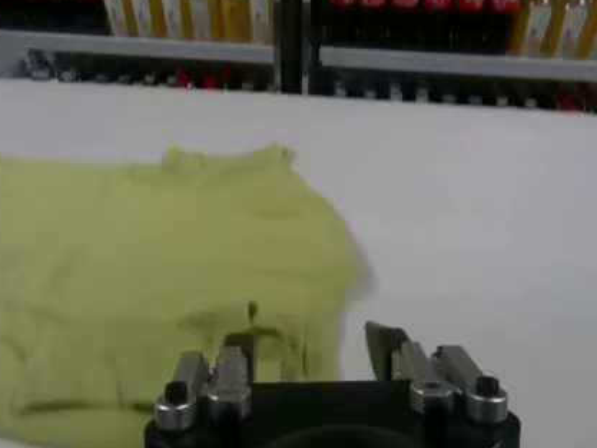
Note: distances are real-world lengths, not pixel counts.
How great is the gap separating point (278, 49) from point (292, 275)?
31.73 inches

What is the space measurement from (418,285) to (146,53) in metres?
1.066

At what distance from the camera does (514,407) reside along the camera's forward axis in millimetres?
289

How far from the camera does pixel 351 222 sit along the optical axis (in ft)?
1.465

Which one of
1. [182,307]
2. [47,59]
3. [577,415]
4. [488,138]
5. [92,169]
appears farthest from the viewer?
[47,59]

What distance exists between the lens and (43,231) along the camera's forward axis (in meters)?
0.426

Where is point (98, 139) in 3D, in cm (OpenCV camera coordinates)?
(-24.3, -10.2, 57.9)

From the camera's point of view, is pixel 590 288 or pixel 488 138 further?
pixel 488 138

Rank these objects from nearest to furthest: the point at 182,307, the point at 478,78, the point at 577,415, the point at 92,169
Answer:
the point at 577,415 → the point at 182,307 → the point at 92,169 → the point at 478,78

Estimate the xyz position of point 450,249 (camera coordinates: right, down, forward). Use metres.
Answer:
(0.133, 0.023, 0.414)

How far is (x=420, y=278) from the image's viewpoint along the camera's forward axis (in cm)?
38.4

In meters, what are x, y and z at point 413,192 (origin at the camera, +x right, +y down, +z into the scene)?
(0.118, -0.032, 0.490)

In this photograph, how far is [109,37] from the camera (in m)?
1.195

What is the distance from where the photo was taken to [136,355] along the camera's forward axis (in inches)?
12.29

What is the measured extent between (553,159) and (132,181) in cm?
47.5

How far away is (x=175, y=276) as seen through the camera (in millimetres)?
379

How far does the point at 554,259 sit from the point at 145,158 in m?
0.430

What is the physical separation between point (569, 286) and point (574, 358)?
77 millimetres

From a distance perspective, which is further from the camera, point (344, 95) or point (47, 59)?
point (47, 59)

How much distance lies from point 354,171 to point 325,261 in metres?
0.159

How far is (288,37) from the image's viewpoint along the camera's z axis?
1.045 metres

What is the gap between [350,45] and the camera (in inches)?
44.48

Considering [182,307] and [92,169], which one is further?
[92,169]
